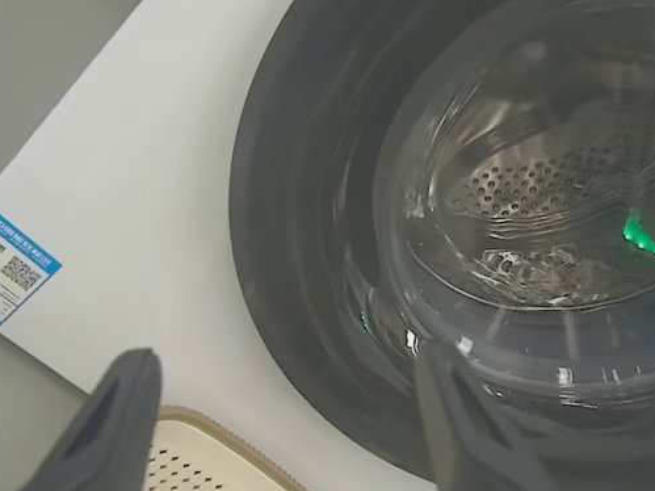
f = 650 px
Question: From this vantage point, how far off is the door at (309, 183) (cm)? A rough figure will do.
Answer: 41 centimeters

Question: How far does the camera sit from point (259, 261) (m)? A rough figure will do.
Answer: 0.44 meters

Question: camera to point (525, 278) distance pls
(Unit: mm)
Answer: 511 millimeters

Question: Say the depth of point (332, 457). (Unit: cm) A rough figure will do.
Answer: 59 centimeters

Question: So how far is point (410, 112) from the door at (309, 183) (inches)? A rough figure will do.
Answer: 3 inches

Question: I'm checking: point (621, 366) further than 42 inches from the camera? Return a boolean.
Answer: False

